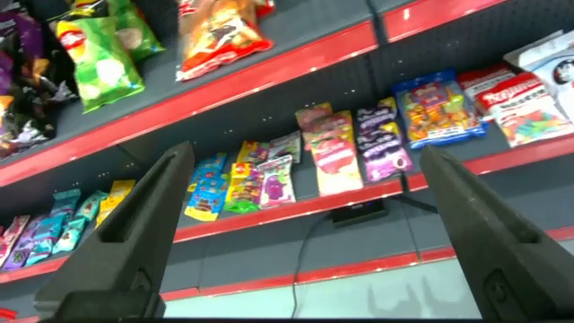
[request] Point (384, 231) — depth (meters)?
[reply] Estimated at 1.039 meters.
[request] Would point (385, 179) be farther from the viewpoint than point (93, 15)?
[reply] Yes
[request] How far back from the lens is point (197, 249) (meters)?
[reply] Estimated at 1.281 meters.
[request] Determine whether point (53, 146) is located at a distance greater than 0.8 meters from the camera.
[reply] No
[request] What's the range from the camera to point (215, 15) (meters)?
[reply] 0.469 meters.
